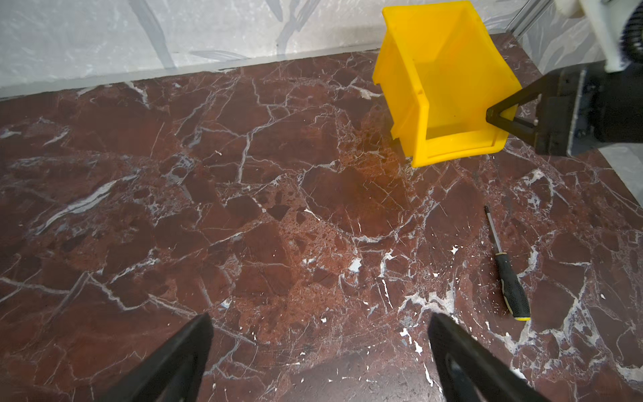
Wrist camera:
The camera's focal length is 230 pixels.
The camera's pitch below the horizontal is 68 degrees.
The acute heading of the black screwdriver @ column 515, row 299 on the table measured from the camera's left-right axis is 89 degrees.
